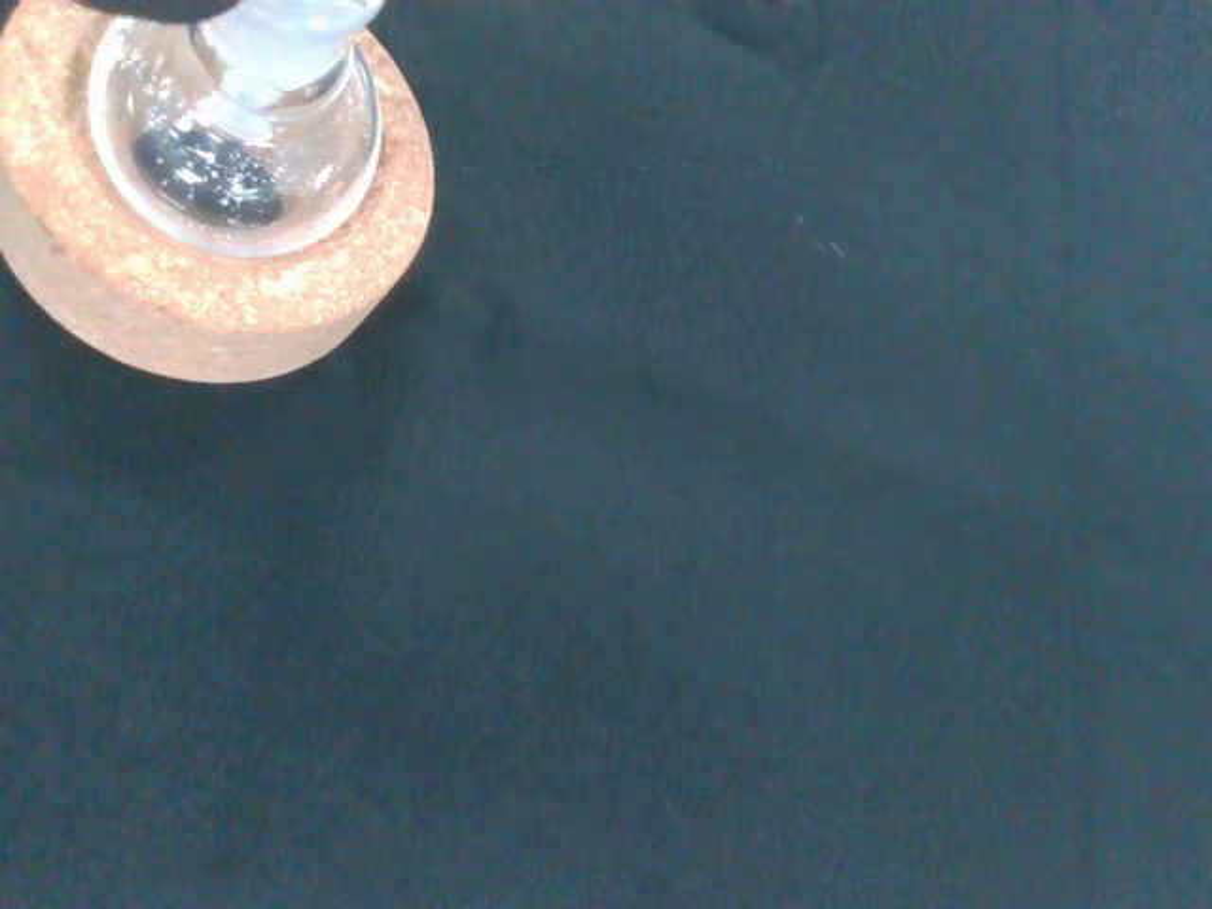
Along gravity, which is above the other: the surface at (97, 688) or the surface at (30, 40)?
The surface at (30, 40)
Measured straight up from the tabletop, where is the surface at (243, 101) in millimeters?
~50 millimeters
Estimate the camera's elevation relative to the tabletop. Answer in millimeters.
~224 millimeters
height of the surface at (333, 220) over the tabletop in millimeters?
~33 millimeters
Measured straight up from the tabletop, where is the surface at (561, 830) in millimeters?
~0 millimeters
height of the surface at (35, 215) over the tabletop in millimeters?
~31 millimeters
